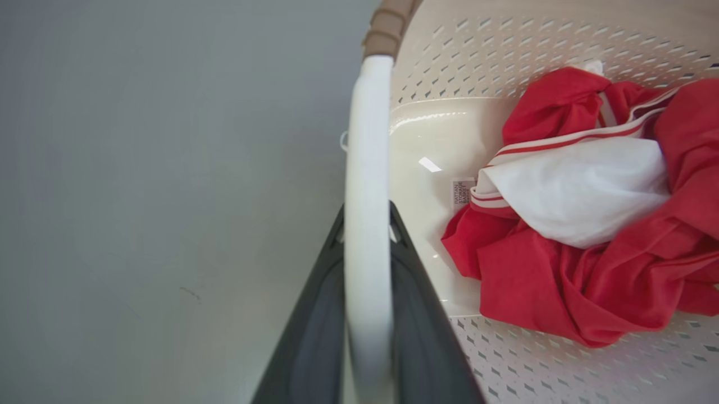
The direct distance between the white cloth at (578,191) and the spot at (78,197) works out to 19.1 in.
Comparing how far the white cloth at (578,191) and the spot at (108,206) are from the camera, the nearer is the white cloth at (578,191).
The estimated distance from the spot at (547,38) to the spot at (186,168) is 14.5 in.
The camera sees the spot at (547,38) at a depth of 6.7 in.
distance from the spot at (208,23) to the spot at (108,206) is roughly 10.2 in
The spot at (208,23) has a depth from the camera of 13.8 in.
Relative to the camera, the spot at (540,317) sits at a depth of 7.4 in.
